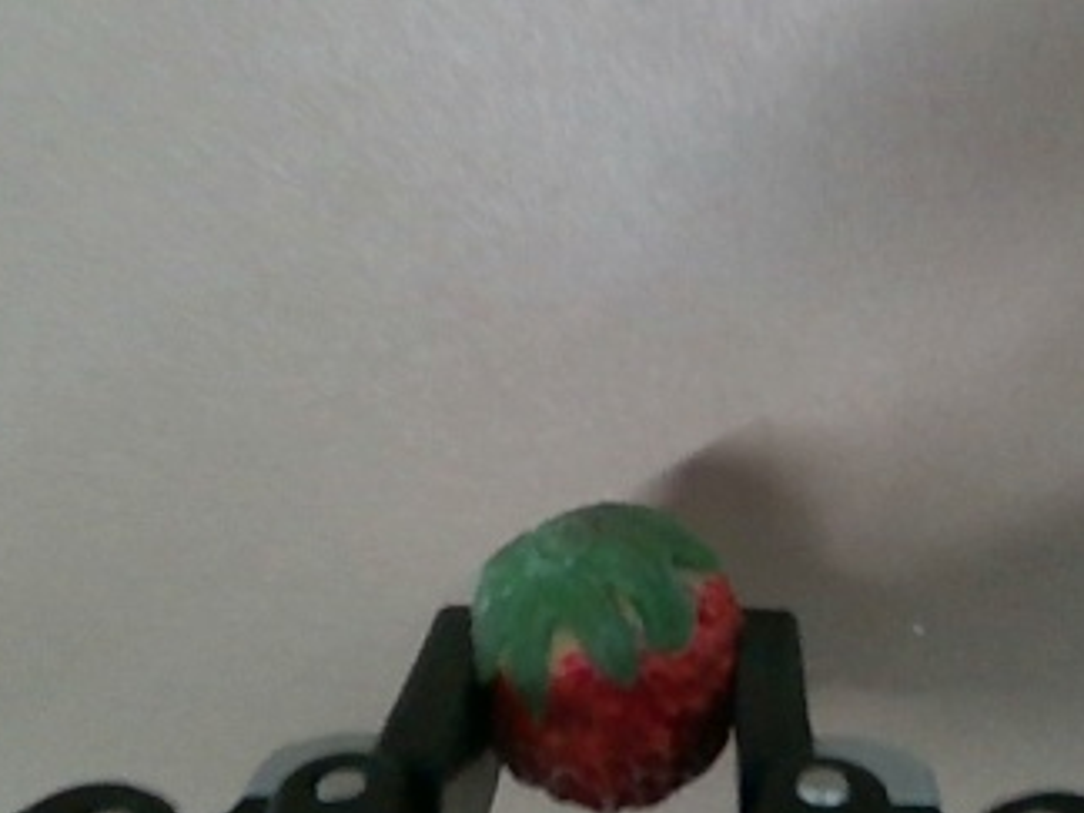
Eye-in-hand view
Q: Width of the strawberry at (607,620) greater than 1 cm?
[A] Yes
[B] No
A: A
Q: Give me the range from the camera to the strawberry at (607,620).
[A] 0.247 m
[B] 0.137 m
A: B
